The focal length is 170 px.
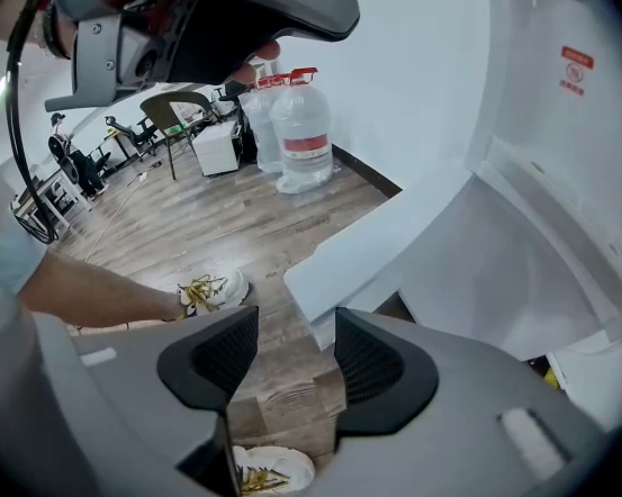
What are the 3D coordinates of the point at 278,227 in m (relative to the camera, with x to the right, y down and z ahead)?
(-0.129, -0.082, 0.660)

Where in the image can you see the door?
(384,241)

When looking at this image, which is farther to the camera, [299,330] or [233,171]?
[233,171]

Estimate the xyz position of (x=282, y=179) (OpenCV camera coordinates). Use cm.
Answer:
(-13.7, -34.4, 79.0)

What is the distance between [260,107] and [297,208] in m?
0.54

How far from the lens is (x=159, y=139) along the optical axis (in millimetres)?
2065

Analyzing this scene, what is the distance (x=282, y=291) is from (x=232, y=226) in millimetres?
387

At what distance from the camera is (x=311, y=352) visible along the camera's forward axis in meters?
0.40

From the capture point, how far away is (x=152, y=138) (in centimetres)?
186.1

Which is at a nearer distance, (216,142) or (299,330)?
(299,330)

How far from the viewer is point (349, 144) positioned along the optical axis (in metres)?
0.79

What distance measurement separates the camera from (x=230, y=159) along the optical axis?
0.91 metres

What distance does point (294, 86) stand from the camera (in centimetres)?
48.9

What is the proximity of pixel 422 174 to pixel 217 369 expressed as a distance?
2.237 ft

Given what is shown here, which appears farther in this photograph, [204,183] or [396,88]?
[204,183]

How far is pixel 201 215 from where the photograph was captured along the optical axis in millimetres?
758

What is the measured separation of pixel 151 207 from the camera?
88.2cm

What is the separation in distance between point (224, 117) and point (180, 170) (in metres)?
2.37
